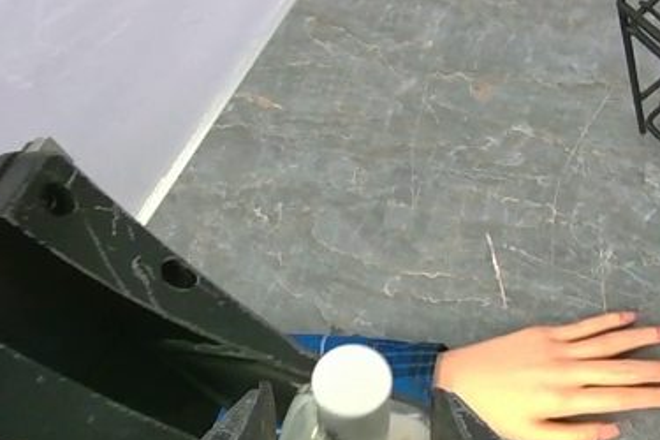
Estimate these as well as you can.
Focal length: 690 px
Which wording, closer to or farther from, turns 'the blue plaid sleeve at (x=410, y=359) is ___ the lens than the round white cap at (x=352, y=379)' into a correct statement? Farther from
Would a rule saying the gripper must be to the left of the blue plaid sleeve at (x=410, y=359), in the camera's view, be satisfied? Yes
